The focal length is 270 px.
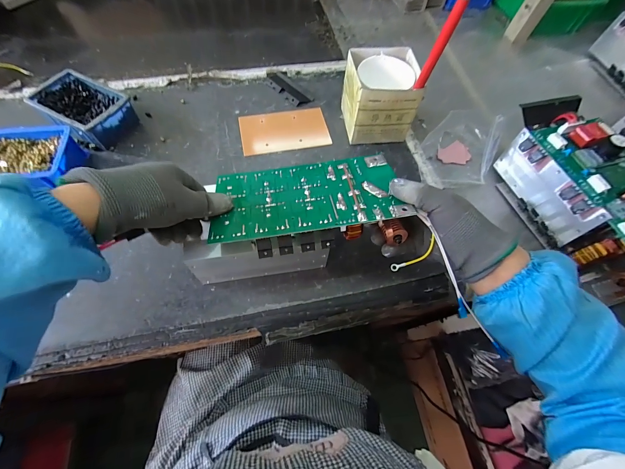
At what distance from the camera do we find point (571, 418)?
26.0 cm

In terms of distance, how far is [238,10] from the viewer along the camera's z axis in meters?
0.847

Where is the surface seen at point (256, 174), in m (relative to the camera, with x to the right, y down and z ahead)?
(-0.075, -0.080, 0.364)

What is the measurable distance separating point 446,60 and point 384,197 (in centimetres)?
54.8

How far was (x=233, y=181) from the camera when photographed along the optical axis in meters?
0.354

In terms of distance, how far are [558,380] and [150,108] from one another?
0.725 meters

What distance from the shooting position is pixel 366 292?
1.243 ft

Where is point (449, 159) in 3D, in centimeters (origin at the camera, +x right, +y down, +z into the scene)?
(25.7, -14.1, 51.2)

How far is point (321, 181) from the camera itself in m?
0.344

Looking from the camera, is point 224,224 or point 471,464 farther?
point 471,464

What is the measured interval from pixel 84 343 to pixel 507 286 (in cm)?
48.4

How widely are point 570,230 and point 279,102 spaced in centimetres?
53.9

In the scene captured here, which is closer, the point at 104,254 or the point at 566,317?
the point at 566,317

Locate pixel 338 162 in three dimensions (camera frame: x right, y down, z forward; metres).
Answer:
(0.035, -0.097, 0.370)

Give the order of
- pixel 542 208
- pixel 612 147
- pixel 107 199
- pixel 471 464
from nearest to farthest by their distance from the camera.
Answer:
pixel 107 199 → pixel 612 147 → pixel 542 208 → pixel 471 464

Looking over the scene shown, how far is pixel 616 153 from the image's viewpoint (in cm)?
36.6

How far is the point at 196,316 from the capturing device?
1.154 ft

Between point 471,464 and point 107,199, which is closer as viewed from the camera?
point 107,199

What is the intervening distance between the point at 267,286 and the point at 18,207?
0.835 feet

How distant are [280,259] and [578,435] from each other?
1.141 feet

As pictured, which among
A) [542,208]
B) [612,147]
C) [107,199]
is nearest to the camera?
[107,199]

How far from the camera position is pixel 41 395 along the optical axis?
689 millimetres

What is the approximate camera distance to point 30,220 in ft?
0.557
